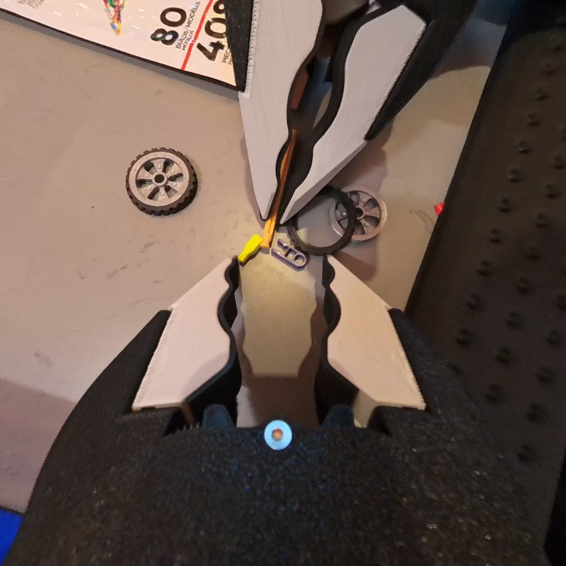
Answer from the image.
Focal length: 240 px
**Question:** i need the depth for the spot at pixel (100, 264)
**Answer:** 153 millimetres.

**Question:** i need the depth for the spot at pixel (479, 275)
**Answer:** 140 millimetres.

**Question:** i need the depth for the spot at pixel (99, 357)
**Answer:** 144 millimetres.

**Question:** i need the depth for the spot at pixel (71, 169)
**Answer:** 161 millimetres.

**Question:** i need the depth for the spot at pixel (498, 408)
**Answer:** 128 millimetres.

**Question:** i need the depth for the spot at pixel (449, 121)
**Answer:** 176 millimetres.

